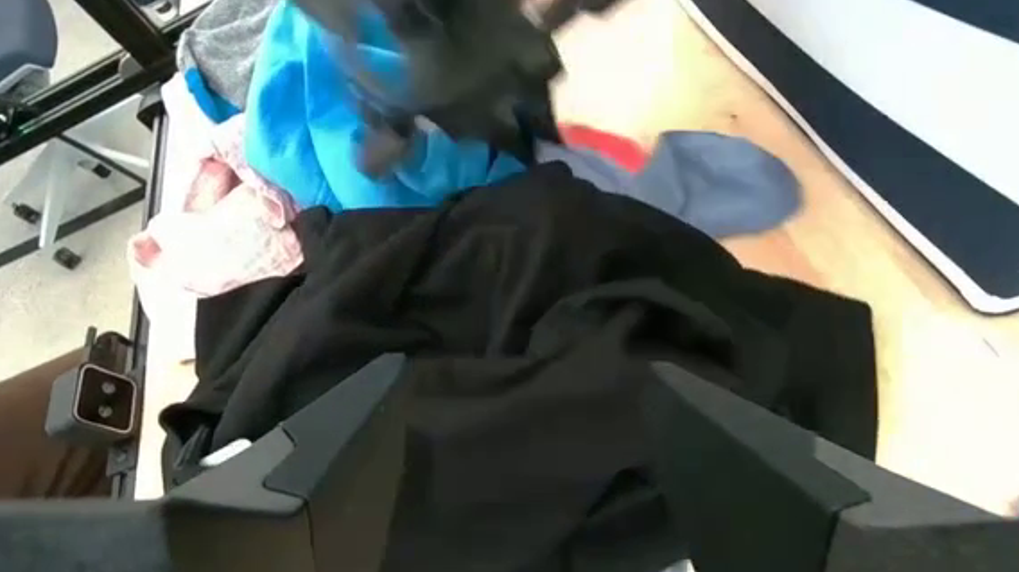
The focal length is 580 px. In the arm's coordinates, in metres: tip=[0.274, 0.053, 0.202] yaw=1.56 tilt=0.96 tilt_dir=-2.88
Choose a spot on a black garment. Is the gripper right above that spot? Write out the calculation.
Black garment: at (524, 332)
Where the gripper would land: (646, 521)
Offset right in the image ≈ -0.037 m
Offset up in the image ≈ 0.075 m
Image right, in the arm's axes = (cos(yaw), sin(yaw)) = (cos(1.56), sin(1.56)) = (0.011, 1.000)
Image up, in the arm's axes = (-sin(yaw), cos(yaw)) = (-1.000, 0.011)
Move = offset right × image right + offset up × image up = -0.037 × (0.011, 1.000) + 0.075 × (-1.000, 0.011) = (-0.075, -0.036) m
New position = tip + move = (0.274, 0.053) + (-0.075, -0.036) = (0.199, 0.017) m
Length of the move = √((-0.075)² + (-0.036)²) = 0.083 m
Lined up (within 0.02 m)? 0.083 ≥ 0.02, so no
